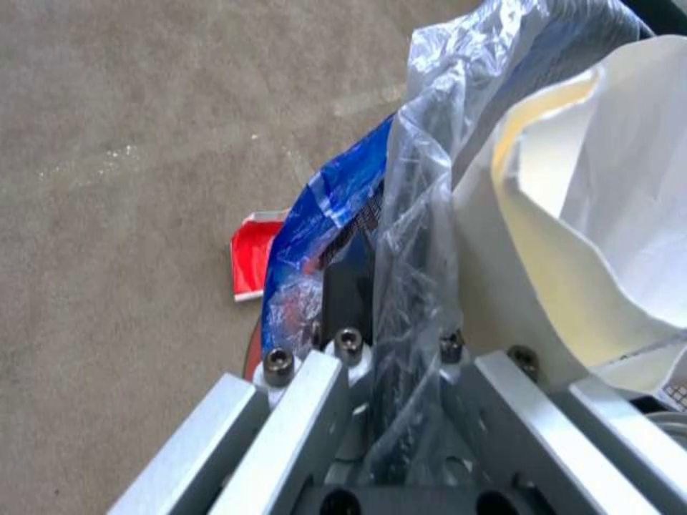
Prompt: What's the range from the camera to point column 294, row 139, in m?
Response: 0.775 m

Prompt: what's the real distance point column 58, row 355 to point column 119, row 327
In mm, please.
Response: 70 mm

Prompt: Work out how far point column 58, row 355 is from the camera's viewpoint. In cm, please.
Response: 44.5 cm

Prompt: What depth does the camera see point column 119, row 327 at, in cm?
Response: 48.6 cm

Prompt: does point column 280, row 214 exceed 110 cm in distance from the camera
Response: no

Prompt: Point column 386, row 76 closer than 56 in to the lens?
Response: yes

